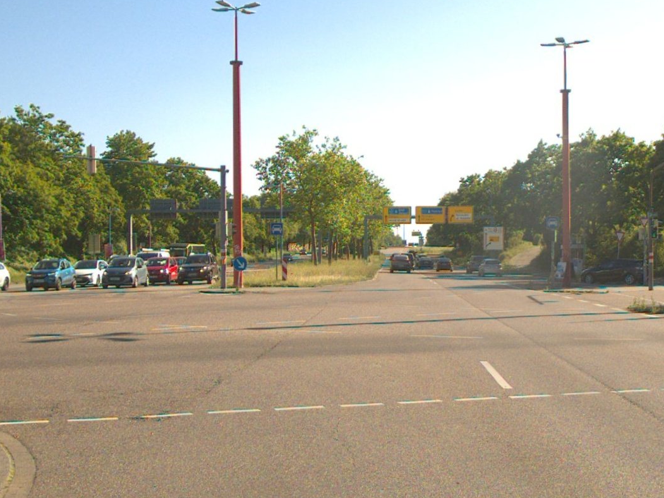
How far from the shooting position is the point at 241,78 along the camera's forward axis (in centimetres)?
4833

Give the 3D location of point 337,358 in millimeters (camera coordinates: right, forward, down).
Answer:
(80, 15533, 1588)

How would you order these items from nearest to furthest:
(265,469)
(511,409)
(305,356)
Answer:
(265,469), (511,409), (305,356)

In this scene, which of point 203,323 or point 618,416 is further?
point 203,323

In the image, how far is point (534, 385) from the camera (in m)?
12.5

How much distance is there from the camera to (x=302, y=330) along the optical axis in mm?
21085

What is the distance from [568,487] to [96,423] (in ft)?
15.7

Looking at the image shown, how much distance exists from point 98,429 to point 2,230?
69375 mm

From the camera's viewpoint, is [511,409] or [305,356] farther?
[305,356]

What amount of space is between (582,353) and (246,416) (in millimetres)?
8024

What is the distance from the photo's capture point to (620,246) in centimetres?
7717

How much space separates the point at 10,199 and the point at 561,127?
42058 mm

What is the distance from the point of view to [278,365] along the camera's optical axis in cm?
1461

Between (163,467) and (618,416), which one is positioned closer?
(163,467)

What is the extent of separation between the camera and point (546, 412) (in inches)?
412

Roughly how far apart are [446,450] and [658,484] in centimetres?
186

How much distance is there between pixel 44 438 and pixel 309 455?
97.9 inches

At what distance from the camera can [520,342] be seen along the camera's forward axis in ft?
60.1

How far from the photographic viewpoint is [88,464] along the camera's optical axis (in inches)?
313

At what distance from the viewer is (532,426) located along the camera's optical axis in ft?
31.1

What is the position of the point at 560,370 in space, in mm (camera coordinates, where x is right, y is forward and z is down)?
(3191, 14064, 1610)

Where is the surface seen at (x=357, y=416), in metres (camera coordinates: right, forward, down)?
(0.26, 10.13, 1.59)

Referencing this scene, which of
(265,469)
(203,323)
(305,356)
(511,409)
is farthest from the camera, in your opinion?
(203,323)
